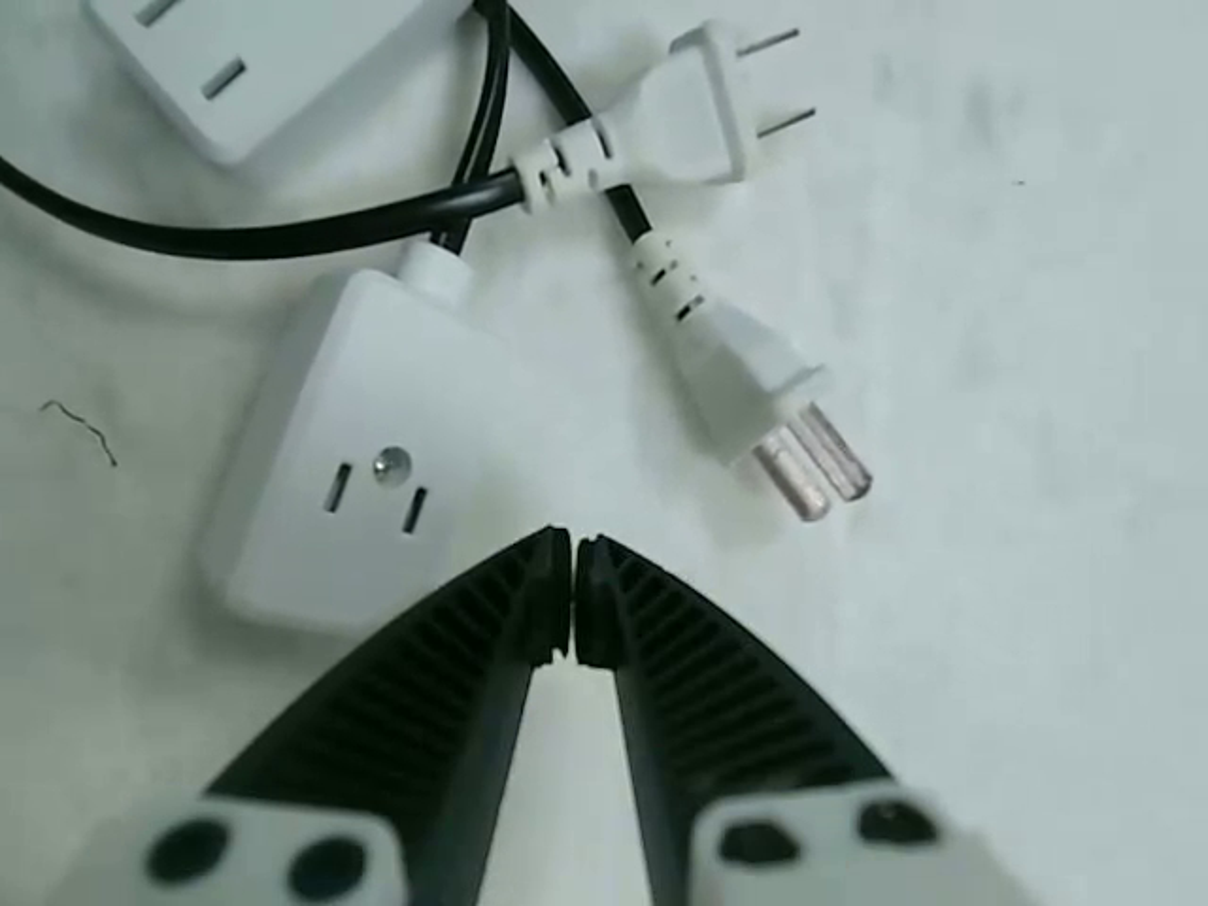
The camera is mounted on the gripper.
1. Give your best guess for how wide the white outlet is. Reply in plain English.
Something like 0.033 m.
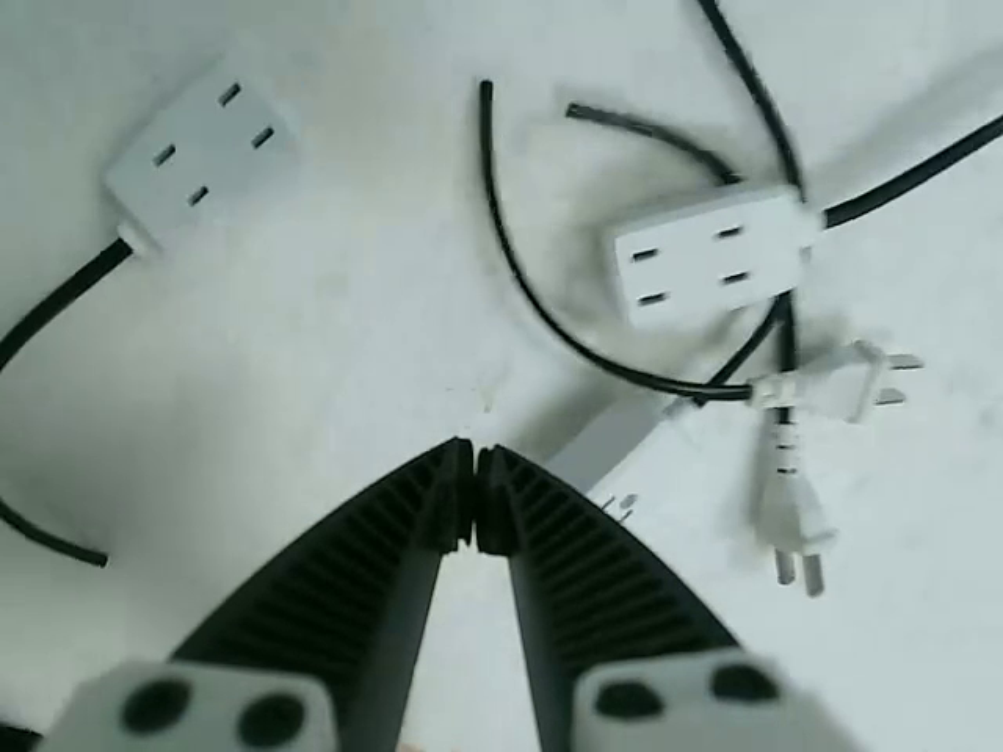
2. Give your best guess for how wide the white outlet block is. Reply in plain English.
Something like 0.030 m.
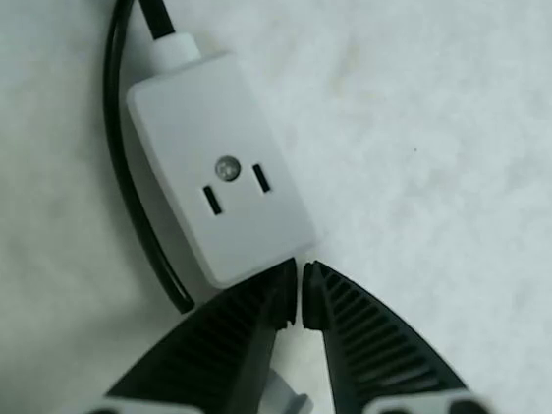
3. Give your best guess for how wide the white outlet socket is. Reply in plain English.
Something like 0.029 m.
